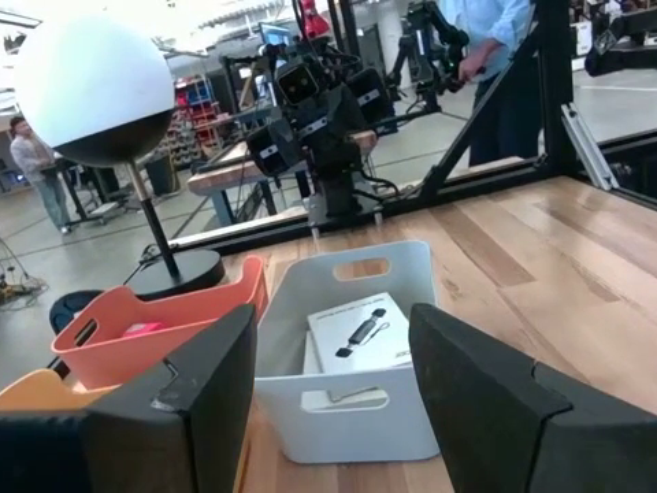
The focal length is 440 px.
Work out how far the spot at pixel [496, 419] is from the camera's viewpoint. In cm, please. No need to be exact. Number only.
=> 7
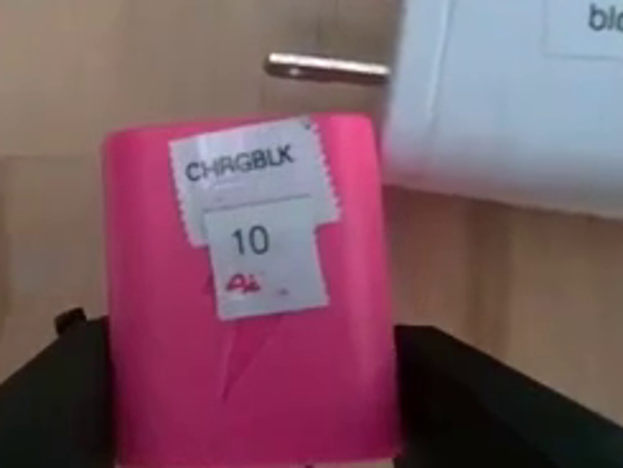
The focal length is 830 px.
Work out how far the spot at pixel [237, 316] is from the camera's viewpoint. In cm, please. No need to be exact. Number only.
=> 9
